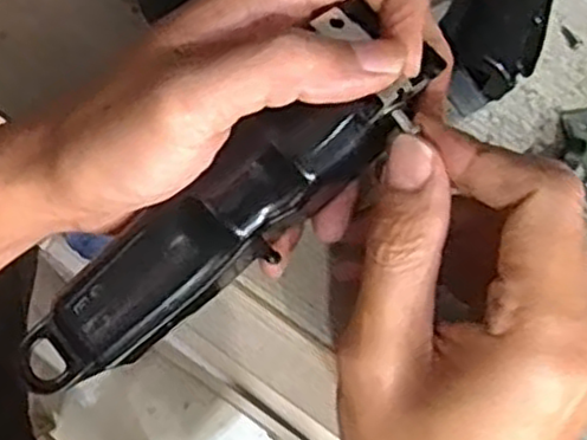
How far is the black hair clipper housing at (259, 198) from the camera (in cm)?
27.9
